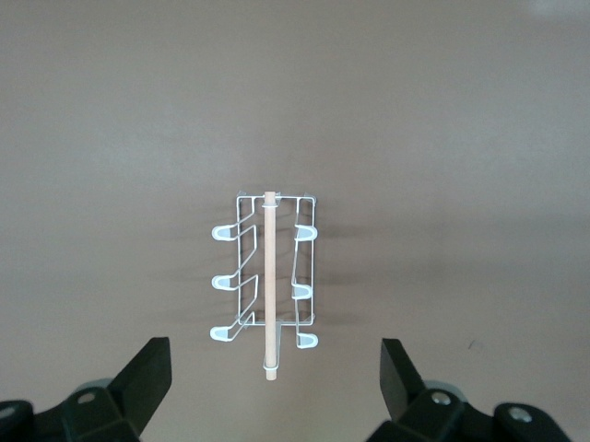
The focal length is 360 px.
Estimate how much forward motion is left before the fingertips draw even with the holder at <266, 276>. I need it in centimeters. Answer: 28.8 centimeters forward.
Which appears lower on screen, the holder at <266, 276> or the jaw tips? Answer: The jaw tips.
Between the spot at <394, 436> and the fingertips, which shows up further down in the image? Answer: The spot at <394, 436>.
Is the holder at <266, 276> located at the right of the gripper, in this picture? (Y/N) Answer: N
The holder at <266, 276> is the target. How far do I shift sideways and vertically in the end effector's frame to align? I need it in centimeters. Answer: 2.9 centimeters left and 2.9 centimeters down.
